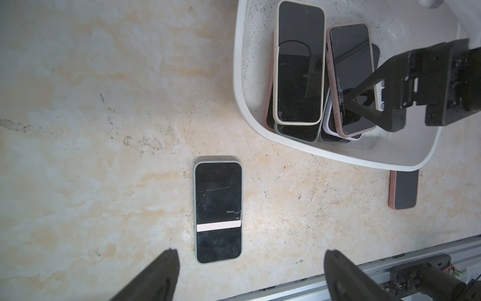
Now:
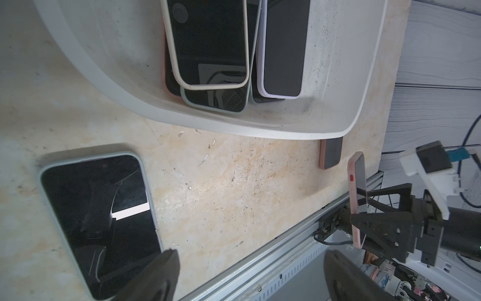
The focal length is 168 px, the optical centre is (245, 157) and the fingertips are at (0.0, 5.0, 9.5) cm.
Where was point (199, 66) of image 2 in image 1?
[288, 110]
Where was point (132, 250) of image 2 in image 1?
[224, 232]
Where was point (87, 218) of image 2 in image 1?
[208, 199]
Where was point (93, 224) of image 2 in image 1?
[209, 204]
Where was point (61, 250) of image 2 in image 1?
[190, 217]
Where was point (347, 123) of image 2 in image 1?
[418, 159]
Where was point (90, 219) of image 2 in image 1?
[209, 200]
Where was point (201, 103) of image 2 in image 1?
[286, 133]
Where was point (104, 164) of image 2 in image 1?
[224, 166]
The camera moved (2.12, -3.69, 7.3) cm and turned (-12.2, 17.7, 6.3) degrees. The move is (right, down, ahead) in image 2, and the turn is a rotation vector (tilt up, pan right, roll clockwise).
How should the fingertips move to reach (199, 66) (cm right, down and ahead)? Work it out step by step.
Same point in image 1: (288, 110)
Lens distortion: small
With the camera's turn undone = (288, 110) rotated by (12.2, -17.7, -6.3) degrees = (229, 68)
Shift in x = 229 - 199 = 30 px
Pixels from centre = 229 - 245 = -16 px
Depth = (focal length * move right - pixels from centre * move ahead) / shift = (168 * 2.12 - (-16) * 7.3) / 30 = (356.16 - (-116.8)) / 30 = 472.96 / 30 = 15.8 cm
Right of the camera: about -4.3 cm
Down from the camera: about -8.1 cm
From the fingertips = (right, down, depth) - fingertips = (-4.3, -8.1, 15.8) - (0.0, 5.0, 9.5) = (-4.3, -13.1, 6.3) cm
Between the fingers? no
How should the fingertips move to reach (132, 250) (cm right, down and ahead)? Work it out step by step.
Same point in image 1: (224, 232)
Lens distortion: small
With the camera's turn undone = (224, 232) rotated by (12.2, -17.7, -6.3) degrees = (178, 201)
Shift in y = 201 - 250 = -49 px
Pixels from centre = 201 - 157 = 44 px
Depth = (focal length * move down - pixels from centre * move ahead) / shift = (168 * (-3.69) - 44 * 7.3) / (-49) = (-619.92 - 321.2) / (-49) = -941.12 / (-49) = 19.2 cm
Right of the camera: about -13.0 cm
Down from the camera: about 9.9 cm
From the fingertips = (right, down, depth) - fingertips = (-13.0, 9.9, 19.2) - (0.0, 5.0, 9.5) = (-13.0, 4.9, 9.7) cm
Between the fingers? no
